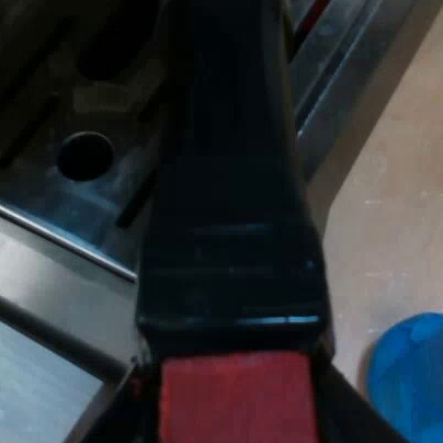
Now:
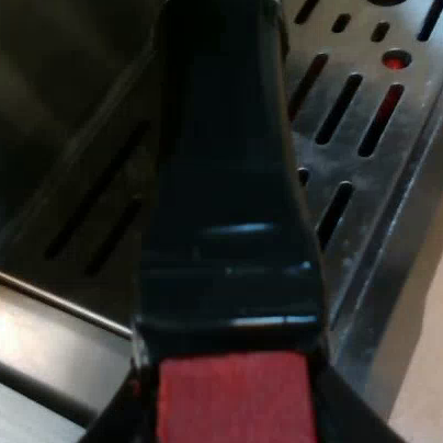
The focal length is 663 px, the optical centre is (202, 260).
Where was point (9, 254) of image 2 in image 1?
out of view
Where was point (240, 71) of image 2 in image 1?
moved
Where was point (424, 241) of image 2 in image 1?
[328, 154]
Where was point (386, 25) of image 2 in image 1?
out of view
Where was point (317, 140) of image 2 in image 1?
hidden
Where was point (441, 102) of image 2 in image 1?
[365, 14]
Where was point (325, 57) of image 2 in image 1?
out of view
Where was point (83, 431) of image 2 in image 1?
on the gripper
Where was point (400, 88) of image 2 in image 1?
out of view
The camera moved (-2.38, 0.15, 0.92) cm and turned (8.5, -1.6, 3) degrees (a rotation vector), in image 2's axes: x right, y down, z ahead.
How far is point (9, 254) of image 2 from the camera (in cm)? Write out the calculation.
Match in image 1: out of view, so can't triangulate
Depth by eye ~ 21.9 cm
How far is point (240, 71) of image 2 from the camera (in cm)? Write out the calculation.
Match in image 1: it moved, so can't triangulate
Depth by eye ~ 11.3 cm
